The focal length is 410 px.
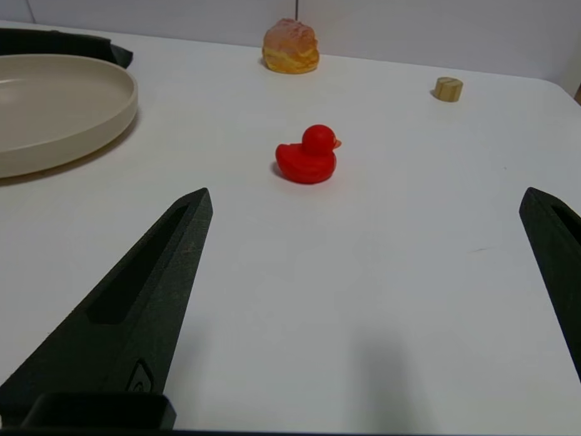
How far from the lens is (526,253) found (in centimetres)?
28.4

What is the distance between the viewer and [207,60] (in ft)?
1.881

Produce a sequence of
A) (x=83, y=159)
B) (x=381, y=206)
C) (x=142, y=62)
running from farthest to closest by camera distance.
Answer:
(x=142, y=62), (x=83, y=159), (x=381, y=206)

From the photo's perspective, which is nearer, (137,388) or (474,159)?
(137,388)

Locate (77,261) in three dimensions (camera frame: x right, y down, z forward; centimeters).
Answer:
(-13.1, 2.7, 26.6)

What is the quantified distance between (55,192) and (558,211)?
0.328m

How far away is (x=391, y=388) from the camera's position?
20.2 cm

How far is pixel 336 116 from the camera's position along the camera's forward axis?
1.482ft

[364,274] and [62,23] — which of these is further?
[62,23]

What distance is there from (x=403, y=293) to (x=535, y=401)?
0.299ft

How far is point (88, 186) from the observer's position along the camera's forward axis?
0.329 metres

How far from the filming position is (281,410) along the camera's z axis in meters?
0.193

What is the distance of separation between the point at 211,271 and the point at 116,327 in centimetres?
18.4

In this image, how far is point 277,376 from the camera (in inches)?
8.13

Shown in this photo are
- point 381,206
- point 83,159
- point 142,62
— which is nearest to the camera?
point 381,206

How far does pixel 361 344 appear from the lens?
0.727 ft

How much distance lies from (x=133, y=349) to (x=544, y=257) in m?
0.104

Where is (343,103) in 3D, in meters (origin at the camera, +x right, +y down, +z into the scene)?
(0.063, -0.136, 0.481)

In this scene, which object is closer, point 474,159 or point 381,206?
point 381,206

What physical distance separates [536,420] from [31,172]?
38.1 cm

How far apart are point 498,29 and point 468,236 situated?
42.2 cm

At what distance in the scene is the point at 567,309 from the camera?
0.305 feet

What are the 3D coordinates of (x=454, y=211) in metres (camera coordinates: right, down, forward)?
(0.134, -0.005, 0.321)
